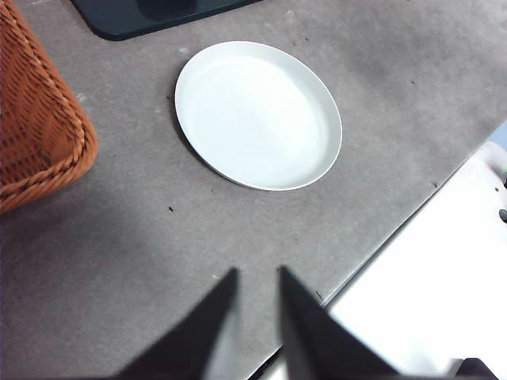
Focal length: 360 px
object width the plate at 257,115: 18.7 cm.
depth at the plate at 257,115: 39.8 cm.
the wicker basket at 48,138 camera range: 28.6 cm.
